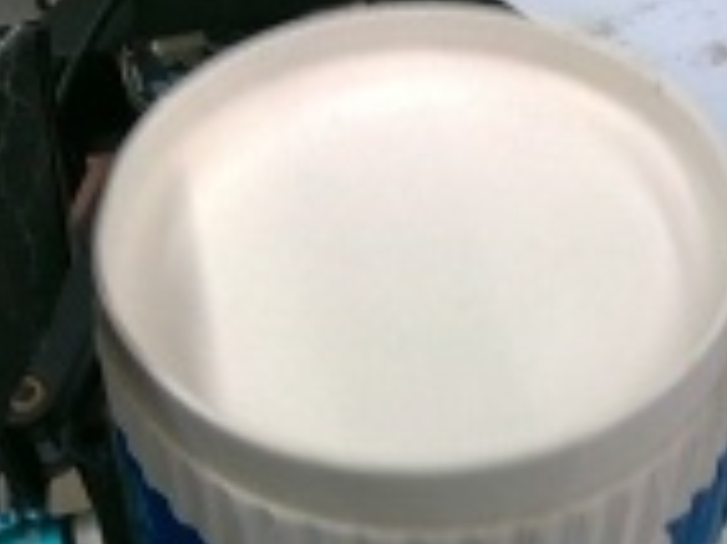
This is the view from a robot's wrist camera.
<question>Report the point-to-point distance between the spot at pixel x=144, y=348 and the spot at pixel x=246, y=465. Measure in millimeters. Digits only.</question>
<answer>14</answer>
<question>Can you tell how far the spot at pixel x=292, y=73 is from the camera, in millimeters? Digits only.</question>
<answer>117</answer>
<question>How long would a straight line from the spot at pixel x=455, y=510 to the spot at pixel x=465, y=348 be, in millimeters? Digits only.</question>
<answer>14</answer>
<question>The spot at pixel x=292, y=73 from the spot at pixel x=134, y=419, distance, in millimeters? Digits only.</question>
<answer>40</answer>
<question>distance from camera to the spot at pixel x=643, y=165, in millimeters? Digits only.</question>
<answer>108</answer>
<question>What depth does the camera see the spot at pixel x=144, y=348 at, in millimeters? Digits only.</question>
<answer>98</answer>
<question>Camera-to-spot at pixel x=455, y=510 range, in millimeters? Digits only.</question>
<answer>92</answer>
